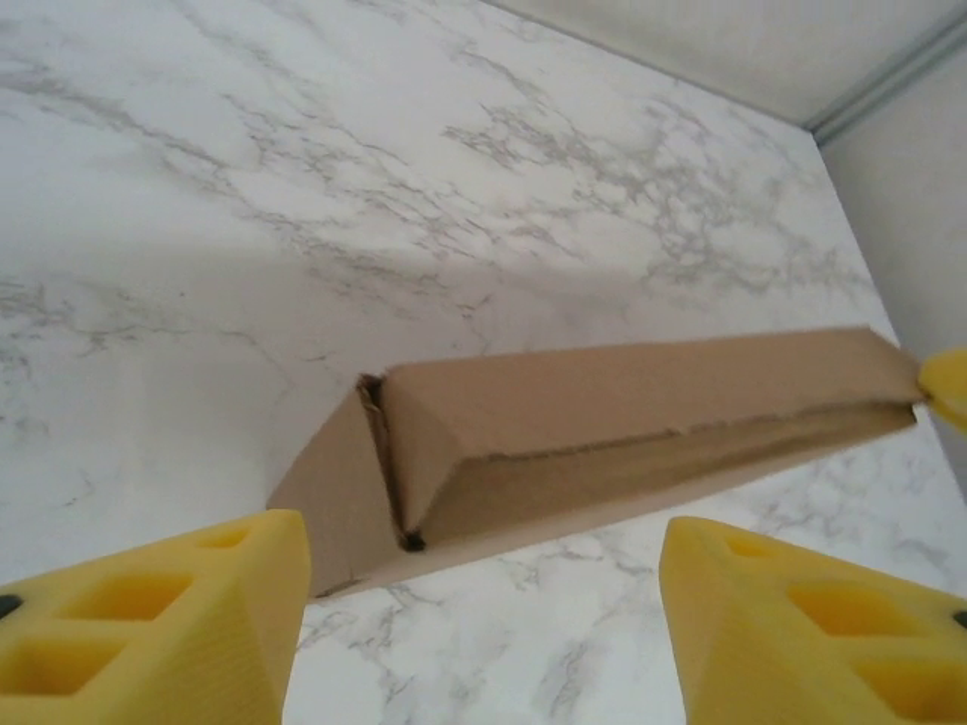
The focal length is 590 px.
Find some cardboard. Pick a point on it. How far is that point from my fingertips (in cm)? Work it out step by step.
Where the fingertips would meet: at (487, 544), depth ≈ 9.5 cm
Cardboard: at (447, 461), depth ≈ 13.8 cm
Forward = object depth - fingertip depth = 13.8 - 9.5 = 4.3 cm
Right of the fingertips ≈ -0.9 cm
Down from the fingertips ≈ -0.6 cm
Straight-line distance = sqrt(forward^2 + right^2 + down^2) = sqrt(4.3^2 + (-0.9)^2 + (-0.6)^2) = 4.4 cm
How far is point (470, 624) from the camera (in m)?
0.31
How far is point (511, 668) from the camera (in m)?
0.31
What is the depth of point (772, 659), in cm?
6.1
